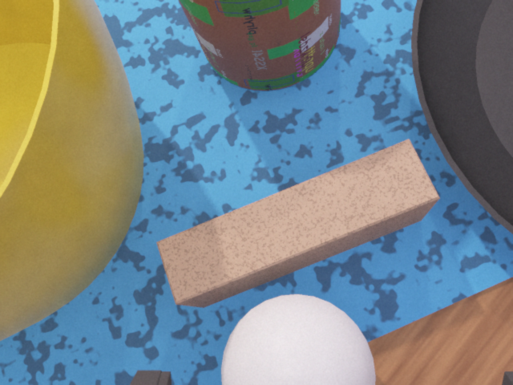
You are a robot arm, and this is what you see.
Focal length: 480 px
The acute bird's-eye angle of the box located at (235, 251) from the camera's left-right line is 21 deg.
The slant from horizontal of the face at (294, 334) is 30 deg.
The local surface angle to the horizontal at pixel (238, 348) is 49 deg.
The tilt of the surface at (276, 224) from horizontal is 0 deg.
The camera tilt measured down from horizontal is 72 deg.
